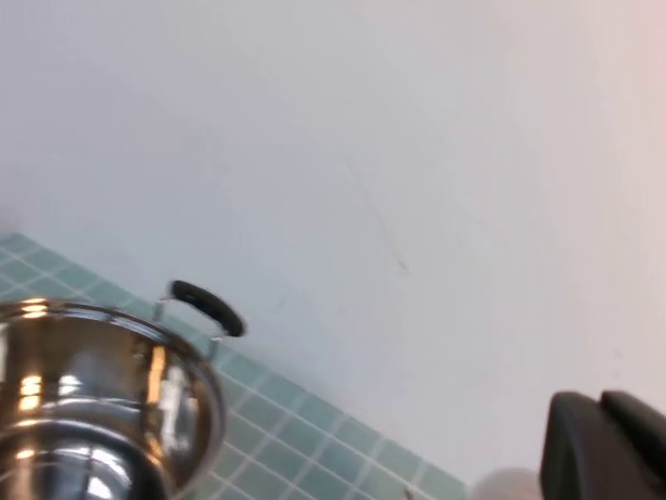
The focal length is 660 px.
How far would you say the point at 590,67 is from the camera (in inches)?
18.68

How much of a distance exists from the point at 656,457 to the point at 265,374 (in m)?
0.65

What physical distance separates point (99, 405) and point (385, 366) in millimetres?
278

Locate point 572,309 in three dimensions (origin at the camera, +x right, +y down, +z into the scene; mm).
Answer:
(207, 52, 571)

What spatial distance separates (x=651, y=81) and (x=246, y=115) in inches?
13.13

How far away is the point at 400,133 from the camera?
0.56m

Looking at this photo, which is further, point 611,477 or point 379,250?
point 379,250

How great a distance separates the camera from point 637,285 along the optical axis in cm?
53.8

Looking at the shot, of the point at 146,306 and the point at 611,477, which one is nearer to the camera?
the point at 611,477

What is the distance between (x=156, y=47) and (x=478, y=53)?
0.30 metres

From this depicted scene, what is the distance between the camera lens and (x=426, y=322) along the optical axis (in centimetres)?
63.4

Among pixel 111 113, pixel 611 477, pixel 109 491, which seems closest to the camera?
pixel 611 477

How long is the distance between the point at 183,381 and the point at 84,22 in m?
0.35

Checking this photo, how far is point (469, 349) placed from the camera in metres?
0.63

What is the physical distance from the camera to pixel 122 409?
562 millimetres

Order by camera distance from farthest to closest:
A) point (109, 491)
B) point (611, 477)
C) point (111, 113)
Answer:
point (111, 113), point (109, 491), point (611, 477)

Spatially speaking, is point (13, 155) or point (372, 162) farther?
point (13, 155)

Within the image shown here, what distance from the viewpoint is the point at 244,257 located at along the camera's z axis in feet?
2.25

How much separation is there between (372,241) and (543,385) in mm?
210

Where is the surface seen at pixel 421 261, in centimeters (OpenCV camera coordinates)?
(8.2, 1.1, 60.7)

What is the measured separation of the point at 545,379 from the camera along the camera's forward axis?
24.11 inches

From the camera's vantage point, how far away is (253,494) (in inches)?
22.95

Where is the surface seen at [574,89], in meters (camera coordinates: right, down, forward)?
(0.176, -0.117, 0.486)
